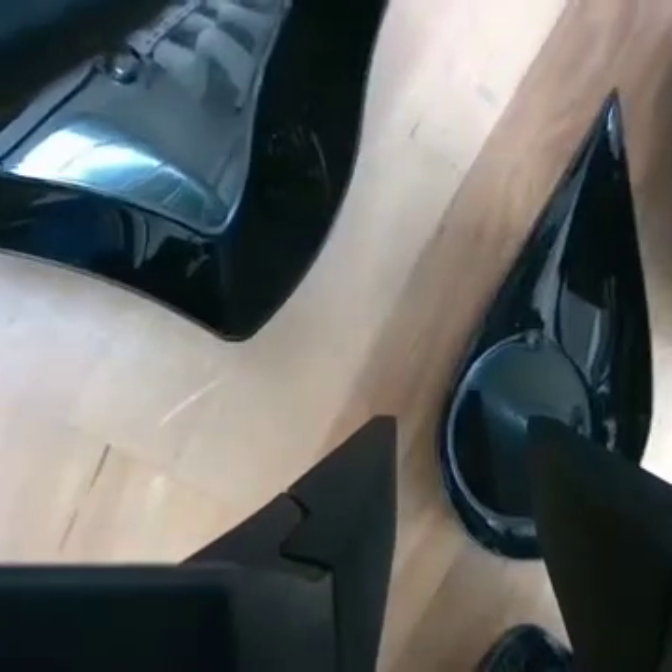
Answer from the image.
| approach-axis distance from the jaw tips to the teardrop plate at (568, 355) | 0.026 m |
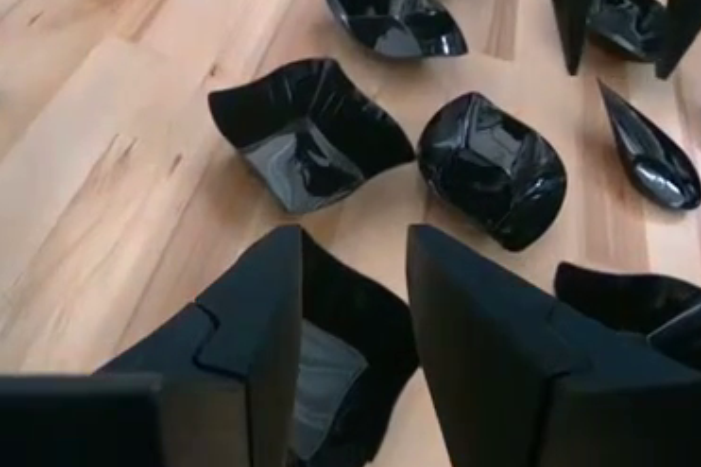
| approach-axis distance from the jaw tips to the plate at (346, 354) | 0.120 m |
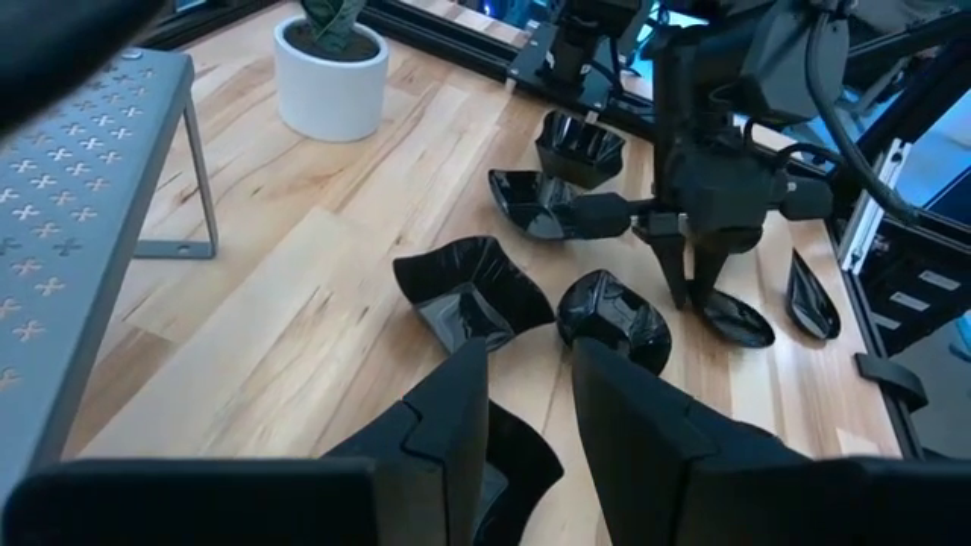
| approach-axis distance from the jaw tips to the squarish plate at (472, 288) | 0.237 m |
